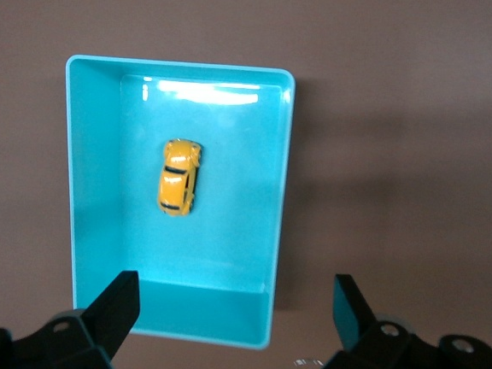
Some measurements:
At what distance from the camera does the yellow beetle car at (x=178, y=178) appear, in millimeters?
I'd estimate 429mm.
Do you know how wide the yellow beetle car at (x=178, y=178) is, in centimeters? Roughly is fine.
It's about 4cm across.
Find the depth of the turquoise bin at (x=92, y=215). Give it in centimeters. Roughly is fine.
I'd estimate 40cm.
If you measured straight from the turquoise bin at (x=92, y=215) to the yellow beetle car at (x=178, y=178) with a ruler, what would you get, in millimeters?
approx 112mm
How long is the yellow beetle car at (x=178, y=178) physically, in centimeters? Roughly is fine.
10cm end to end.
